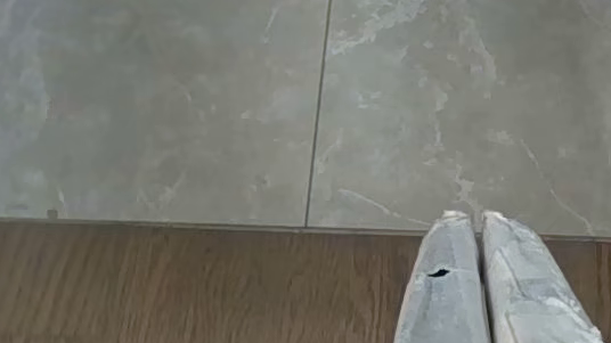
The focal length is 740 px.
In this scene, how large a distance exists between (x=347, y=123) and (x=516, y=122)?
0.195 metres

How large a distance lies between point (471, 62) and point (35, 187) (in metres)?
0.519

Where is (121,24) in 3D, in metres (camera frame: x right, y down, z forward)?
(-0.221, -0.175, 0.984)

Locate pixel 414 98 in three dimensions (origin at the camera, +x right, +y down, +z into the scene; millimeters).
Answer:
(128, -83, 875)

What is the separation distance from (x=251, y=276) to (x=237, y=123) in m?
0.191

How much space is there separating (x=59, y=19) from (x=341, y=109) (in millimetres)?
377

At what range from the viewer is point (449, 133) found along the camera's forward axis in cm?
84.7

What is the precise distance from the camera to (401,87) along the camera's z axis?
88.6 cm

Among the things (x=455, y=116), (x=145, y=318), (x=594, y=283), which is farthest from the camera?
(x=455, y=116)

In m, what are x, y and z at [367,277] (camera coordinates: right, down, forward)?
(0.066, 0.113, 0.780)

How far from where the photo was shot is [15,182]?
89.3cm

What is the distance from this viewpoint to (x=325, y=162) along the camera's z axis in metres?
0.852

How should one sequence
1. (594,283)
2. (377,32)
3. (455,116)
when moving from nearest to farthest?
(594,283)
(455,116)
(377,32)

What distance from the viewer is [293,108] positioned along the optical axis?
2.925ft

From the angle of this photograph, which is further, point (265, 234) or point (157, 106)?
point (157, 106)

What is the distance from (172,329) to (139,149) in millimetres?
223

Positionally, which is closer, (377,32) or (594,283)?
(594,283)

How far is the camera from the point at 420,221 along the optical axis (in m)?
0.789

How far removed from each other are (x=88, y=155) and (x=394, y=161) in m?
0.350

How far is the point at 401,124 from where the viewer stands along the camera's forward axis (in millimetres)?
861

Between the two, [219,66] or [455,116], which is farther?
[219,66]

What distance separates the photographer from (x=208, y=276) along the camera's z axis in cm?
80.6

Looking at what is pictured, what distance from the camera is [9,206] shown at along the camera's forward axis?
880mm
